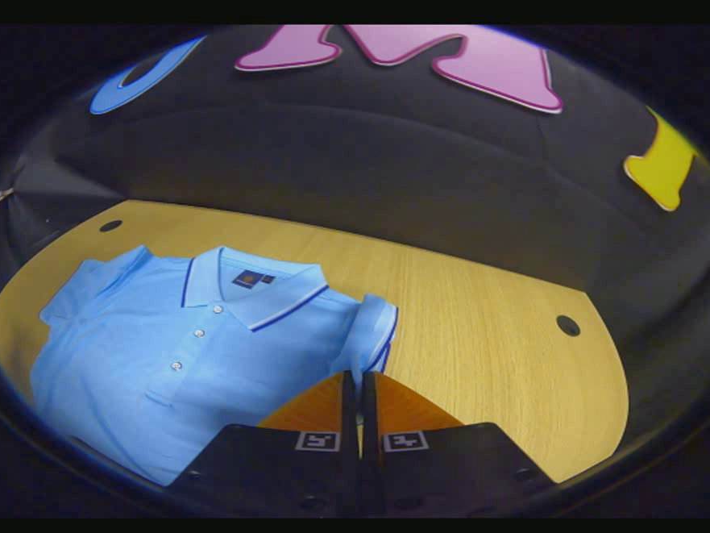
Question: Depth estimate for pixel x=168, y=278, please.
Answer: 25.2 centimetres.

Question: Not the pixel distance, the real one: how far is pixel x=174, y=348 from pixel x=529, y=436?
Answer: 37.8 centimetres.

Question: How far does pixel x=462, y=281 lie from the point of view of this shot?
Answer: 38.4 centimetres.

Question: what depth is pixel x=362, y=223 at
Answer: 41.9 centimetres.

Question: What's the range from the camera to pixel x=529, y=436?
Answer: 16.5 centimetres.

